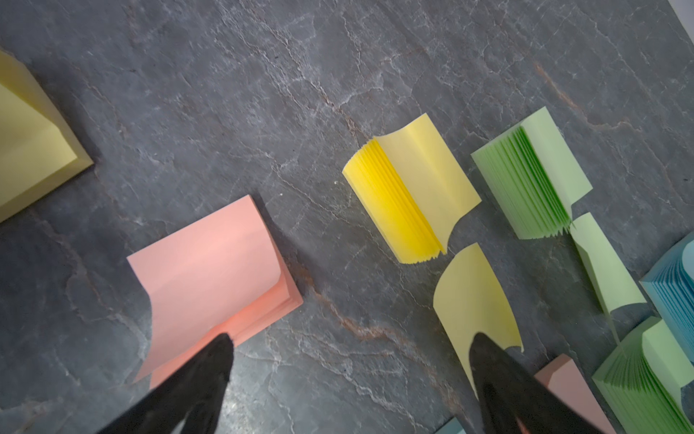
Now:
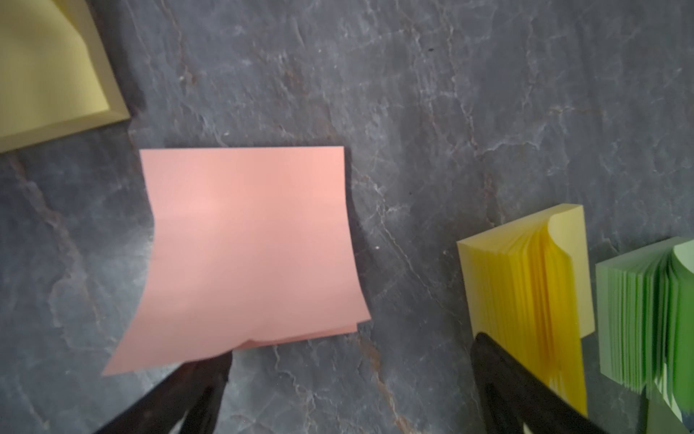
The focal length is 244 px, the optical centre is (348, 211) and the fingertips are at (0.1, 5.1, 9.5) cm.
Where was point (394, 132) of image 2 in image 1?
[267, 115]
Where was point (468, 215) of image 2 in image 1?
[345, 151]
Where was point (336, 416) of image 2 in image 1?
[290, 329]
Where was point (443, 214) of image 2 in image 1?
[324, 156]
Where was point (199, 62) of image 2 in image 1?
[128, 118]
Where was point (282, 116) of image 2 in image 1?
[188, 131]
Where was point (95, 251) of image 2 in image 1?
[88, 253]
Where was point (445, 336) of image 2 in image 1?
[360, 244]
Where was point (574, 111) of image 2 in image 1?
[401, 56]
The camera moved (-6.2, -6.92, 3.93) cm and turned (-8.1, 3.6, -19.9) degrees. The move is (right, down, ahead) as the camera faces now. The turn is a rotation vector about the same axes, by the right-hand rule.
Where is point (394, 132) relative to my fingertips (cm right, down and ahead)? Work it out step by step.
Same point in image 1: (267, 115)
Lens distortion: small
Without the rotation = (267, 115) rotated by (8.1, -3.6, 19.9) degrees = (291, 43)
Shift in x = 291 - 394 = -103 px
Pixels from centre = 291 - 348 = -57 px
Depth = (focal length × move right - pixels from centre × move ahead) / shift = (244 × (-6.2) - (-57) × 3.93) / (-103) = (-1512.8 - (-224.01)) / (-103) = -1288.79 / (-103) = 12.5 cm
Right of the camera ≈ 2.3 cm
Down from the camera ≈ -3.8 cm
From the fingertips = (right, down, depth) - fingertips = (2.3, -3.8, 12.5) - (0.1, 5.1, 9.5) = (2.2, -8.9, 3.0) cm
Between the fingers? no
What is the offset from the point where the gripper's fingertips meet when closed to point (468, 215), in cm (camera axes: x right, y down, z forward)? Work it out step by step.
Same point in image 1: (345, 151)
Lens distortion: small
Without the rotation = (345, 151) rotated by (8.1, -3.6, 19.9) degrees = (357, 114)
Shift in x = 357 - 468 = -111 px
Pixels from centre = 357 - 348 = 9 px
Depth = (focal length × move right - pixels from centre × move ahead) / shift = (244 × (-6.2) - 9 × 3.93) / (-111) = (-1512.8 - 35.37) / (-111) = -1548.17 / (-111) = 13.9 cm
Right of the camera = (x - centre x) × depth / focal length = (468 - 348) × 13.9 / 244 = 6.8 cm
Down from the camera = (y - centre y) × depth / focal length = (215 - 211) × 13.9 / 244 = 0.2 cm
From the fingertips = (right, down, depth) - fingertips = (6.8, 0.2, 13.9) - (0.1, 5.1, 9.5) = (6.7, -4.9, 4.4) cm
Between the fingers? no
